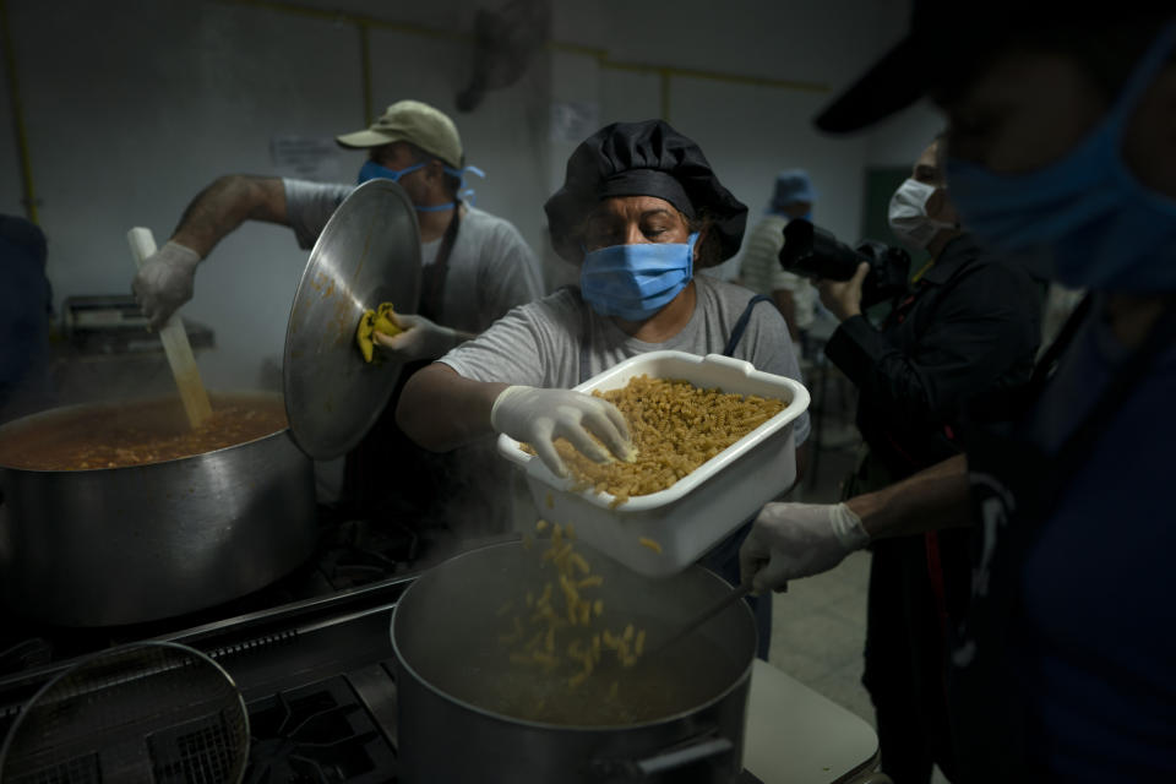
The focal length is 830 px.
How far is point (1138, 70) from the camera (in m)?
0.585
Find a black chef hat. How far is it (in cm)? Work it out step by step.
Position in the image: (641, 177)
Opposite edges: (565, 179), (746, 208)
Span in pixels = sqrt((746 - 565)^2 + (208 - 179)^2) = 183 px
Actual span ≈ 27.5 cm
Depth = focal length * actual span / span in pixels = 830 * 27.5 / 183 = 124.7 cm
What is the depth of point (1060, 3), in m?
0.596
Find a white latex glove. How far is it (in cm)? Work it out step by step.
Position in the image: (562, 422)
Opposite edges: (491, 408), (631, 444)
Span in pixels = sqrt((631 - 491)^2 + (444 - 408)^2) = 145 px
Actual span ≈ 16.7 cm
Depth = focal length * actual span / span in pixels = 830 * 16.7 / 145 = 95.6 cm
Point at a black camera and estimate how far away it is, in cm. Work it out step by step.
Position in the image: (844, 261)
Opposite edges: (784, 241), (907, 279)
Span in pixels = sqrt((907 - 784)^2 + (279 - 241)^2) = 129 px
Actual span ≈ 25.7 cm
Depth = focal length * actual span / span in pixels = 830 * 25.7 / 129 = 165.4 cm
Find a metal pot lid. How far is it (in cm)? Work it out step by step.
Position in the image: (336, 311)
Opposite edges: (311, 456), (385, 181)
Span in pixels = sqrt((385 - 311)^2 + (456 - 181)^2) = 285 px
Actual span ≈ 44.8 cm
Depth = focal length * actual span / span in pixels = 830 * 44.8 / 285 = 130.5 cm
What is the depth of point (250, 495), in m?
1.149
